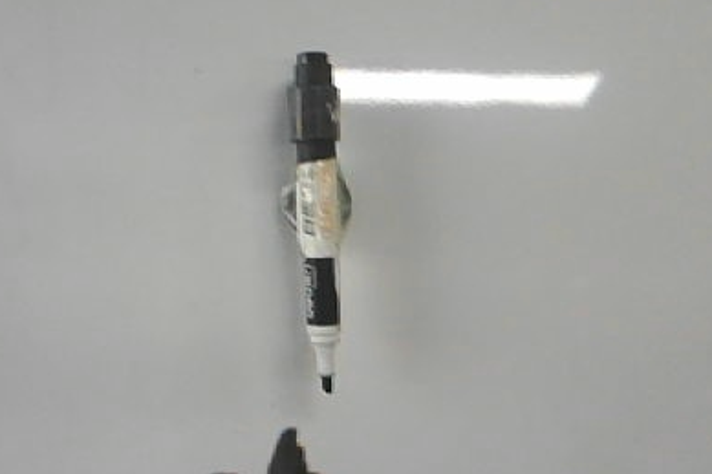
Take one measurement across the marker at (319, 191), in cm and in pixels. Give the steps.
Physical span: about 13.6 cm
Edges: (314, 51), (328, 391)
Span in pixels = sqrt((328 - 314)^2 + (391 - 51)^2) = 340 px
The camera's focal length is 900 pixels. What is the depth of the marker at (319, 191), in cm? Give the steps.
Distance = focal length * physical span / span in pixels = 900 * 13.6 / 340 = 36.0 cm
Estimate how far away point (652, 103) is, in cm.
37.6
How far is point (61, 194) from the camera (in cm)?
37.8
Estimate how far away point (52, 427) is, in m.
0.396
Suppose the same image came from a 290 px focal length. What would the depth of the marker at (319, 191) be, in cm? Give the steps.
Distance = focal length * physical span / span in pixels = 290 * 13.6 / 340 = 11.6 cm
